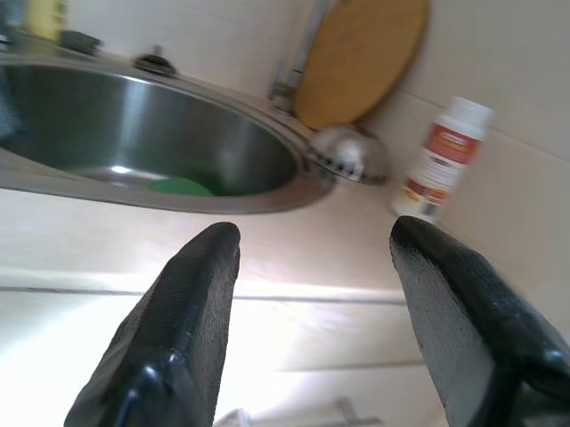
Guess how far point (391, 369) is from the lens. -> Roughly 29.5 cm.
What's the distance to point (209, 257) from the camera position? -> Roughly 7.8 cm.
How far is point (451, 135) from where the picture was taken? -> Roughly 36.9 cm.
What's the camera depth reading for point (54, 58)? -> Roughly 52.0 cm.
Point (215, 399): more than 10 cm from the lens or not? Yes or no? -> No.
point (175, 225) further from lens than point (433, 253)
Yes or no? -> Yes.
